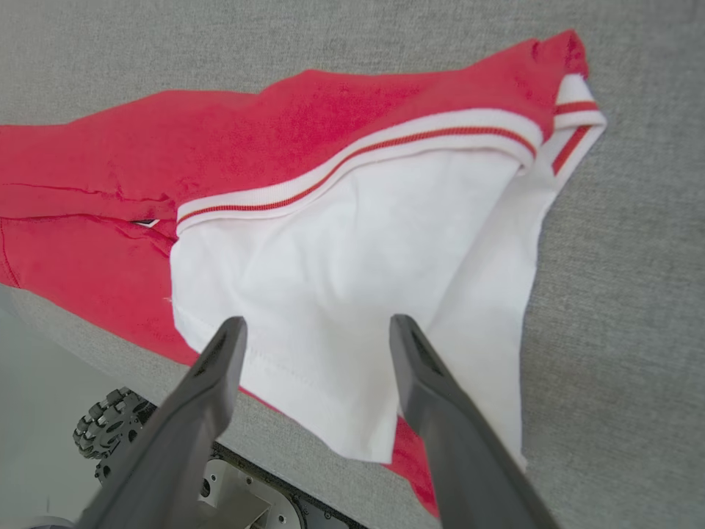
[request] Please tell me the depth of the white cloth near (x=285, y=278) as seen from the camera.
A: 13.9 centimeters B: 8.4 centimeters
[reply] A: 13.9 centimeters
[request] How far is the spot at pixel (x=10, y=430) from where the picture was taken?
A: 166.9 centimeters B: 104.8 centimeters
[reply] B: 104.8 centimeters
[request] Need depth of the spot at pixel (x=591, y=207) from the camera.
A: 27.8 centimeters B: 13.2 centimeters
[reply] B: 13.2 centimeters
